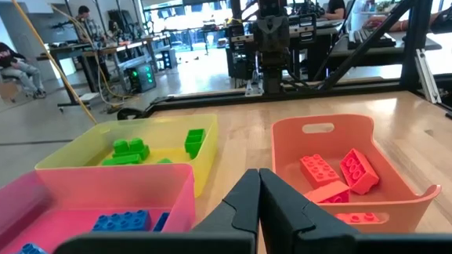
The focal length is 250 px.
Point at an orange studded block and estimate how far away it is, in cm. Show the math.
Location: (362, 178)
Opposite edges: (345, 179), (369, 164)
Size in pixels = sqrt((369 - 345)^2 + (179 - 164)^2) = 28 px
True size ≈ 3.6 cm
Distance from the camera = focal length * true size / size in pixels = 250 * 3.6 / 28 = 32.1 cm
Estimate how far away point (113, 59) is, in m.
4.68
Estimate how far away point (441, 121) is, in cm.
49.3
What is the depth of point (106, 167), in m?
0.34
